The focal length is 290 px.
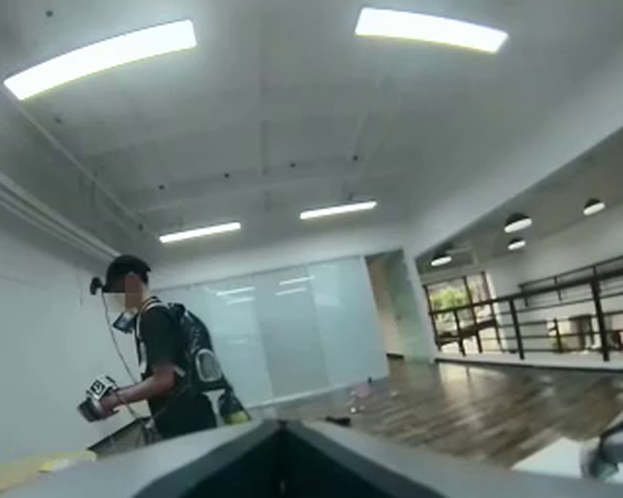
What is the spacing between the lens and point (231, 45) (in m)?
2.247

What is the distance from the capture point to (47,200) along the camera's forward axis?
2.470 meters

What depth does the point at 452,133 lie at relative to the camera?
12.968 feet

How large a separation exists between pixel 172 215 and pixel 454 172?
4.257 m

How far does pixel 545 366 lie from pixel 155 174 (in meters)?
5.328

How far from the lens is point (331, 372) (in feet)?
14.541

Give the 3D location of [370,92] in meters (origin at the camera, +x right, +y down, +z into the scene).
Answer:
(0.673, -1.755, 3.205)

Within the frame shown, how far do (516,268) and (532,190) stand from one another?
2249 millimetres

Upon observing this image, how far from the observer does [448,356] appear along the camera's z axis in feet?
15.154

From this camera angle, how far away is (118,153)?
297.5 centimetres

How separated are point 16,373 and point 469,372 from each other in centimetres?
516.6

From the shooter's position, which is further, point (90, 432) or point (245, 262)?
point (245, 262)

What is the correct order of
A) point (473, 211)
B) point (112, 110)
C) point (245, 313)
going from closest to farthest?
point (112, 110) → point (473, 211) → point (245, 313)

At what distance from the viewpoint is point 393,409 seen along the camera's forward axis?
9.639ft

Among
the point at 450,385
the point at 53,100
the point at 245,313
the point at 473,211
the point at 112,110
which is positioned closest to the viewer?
the point at 53,100

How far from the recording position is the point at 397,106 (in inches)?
138.24

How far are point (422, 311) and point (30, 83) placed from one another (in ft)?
18.104

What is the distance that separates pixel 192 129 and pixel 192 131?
33mm

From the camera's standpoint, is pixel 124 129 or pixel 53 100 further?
pixel 124 129

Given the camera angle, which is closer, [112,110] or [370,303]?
[112,110]

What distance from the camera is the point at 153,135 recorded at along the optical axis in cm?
293.1

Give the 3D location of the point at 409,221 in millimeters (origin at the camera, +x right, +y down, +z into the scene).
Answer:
(1798, -520, 5451)

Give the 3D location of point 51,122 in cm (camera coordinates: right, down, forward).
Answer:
(-245.6, -133.1, 219.2)
